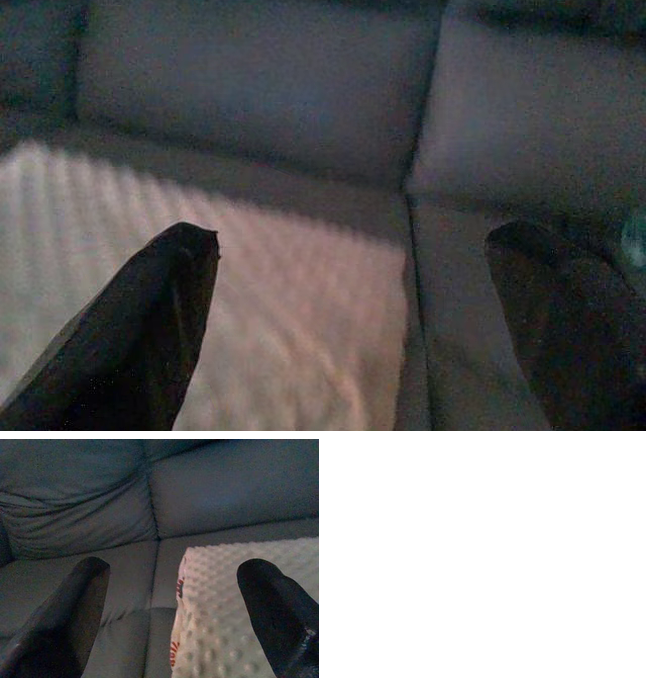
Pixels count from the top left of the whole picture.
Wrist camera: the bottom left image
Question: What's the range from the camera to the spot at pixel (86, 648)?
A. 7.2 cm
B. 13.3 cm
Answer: A

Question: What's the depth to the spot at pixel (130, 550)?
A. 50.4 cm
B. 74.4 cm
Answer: A

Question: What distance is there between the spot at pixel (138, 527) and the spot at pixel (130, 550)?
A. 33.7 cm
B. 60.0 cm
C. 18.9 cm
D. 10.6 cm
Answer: D

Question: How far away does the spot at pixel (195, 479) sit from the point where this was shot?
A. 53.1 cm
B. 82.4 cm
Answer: A

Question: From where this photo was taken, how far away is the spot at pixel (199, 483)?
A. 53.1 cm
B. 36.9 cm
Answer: A

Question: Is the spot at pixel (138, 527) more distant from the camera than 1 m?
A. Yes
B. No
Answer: B

